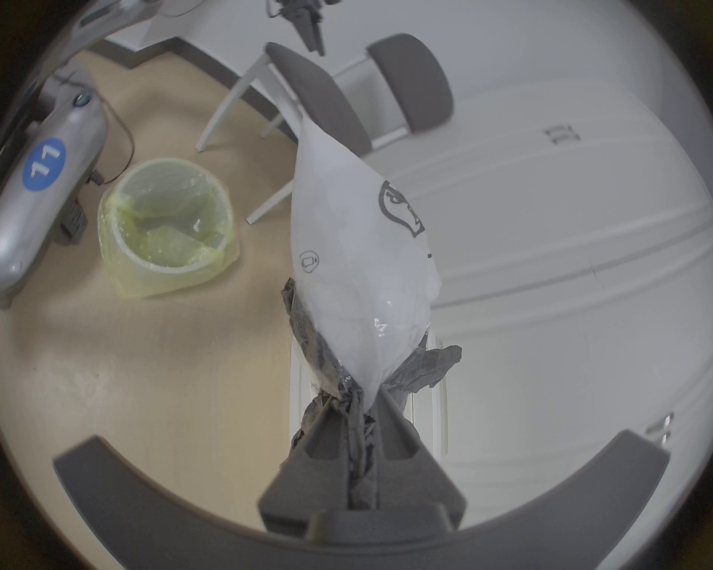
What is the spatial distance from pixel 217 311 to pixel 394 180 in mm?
697

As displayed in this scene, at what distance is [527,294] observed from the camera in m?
0.31

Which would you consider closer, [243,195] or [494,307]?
[494,307]

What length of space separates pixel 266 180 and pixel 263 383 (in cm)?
79.1

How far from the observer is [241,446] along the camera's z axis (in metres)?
0.41

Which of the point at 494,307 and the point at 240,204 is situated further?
the point at 240,204

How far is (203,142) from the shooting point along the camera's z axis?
44.5 cm

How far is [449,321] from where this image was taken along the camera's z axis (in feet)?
1.29

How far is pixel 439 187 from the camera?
49.8cm

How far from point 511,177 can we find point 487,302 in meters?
0.35

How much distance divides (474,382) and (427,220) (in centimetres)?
40.8

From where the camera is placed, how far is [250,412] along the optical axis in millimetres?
477

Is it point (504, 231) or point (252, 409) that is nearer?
point (504, 231)

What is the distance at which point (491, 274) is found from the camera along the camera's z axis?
367mm

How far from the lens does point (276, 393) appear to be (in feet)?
1.89

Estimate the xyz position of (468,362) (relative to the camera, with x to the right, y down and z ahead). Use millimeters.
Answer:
(231, 159, 347)

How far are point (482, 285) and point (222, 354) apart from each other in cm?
68.8

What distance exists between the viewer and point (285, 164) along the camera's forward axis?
0.83 m

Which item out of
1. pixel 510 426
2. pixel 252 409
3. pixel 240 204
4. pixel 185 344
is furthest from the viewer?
pixel 240 204

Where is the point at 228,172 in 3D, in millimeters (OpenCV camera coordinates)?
(-468, -413, 563)

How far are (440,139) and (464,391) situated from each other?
29.92 inches

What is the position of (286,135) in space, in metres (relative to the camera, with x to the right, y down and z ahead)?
(-0.389, -0.831, 0.866)

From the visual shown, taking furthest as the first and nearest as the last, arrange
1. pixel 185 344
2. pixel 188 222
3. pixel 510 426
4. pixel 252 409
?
1. pixel 252 409
2. pixel 185 344
3. pixel 188 222
4. pixel 510 426
